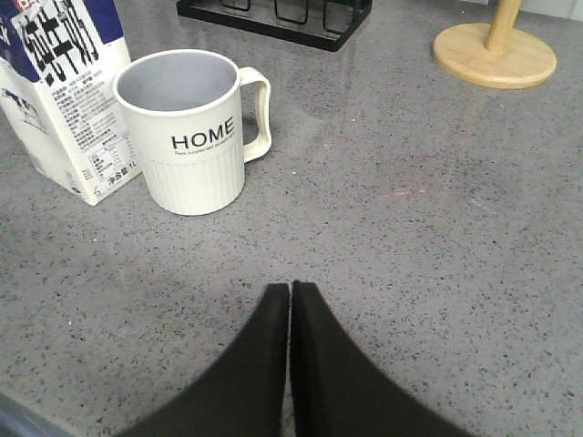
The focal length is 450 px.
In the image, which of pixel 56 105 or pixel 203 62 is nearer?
pixel 56 105

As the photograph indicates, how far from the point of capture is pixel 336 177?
1.237ft

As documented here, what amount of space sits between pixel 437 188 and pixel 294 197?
119mm

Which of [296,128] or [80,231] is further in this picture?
[296,128]

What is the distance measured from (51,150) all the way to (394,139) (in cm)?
28.5

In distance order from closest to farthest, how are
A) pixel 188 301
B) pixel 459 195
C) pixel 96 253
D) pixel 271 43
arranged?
pixel 188 301
pixel 96 253
pixel 459 195
pixel 271 43

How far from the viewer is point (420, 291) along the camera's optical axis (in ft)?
0.984

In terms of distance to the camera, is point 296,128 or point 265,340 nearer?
point 265,340

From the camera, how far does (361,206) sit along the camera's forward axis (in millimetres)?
355

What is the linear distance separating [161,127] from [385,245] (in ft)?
0.575

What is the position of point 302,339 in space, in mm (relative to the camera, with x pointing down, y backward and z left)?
(25, -87, -3)

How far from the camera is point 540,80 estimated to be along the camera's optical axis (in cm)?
48.4

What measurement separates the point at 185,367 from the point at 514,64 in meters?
0.461

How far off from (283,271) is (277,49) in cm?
32.2

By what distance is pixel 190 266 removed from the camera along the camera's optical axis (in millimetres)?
311

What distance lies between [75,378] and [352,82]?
378mm

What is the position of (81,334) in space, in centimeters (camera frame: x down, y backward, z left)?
(7.7, -27.5, 12.6)

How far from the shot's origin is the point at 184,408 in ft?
0.203

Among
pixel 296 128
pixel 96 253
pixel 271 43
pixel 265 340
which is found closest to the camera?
pixel 265 340

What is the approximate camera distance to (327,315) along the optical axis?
0.310ft

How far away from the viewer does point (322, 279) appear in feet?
1.002

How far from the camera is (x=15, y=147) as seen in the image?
0.398 metres

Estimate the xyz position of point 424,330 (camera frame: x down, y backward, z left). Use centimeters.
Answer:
(7.6, -28.1, -8.5)
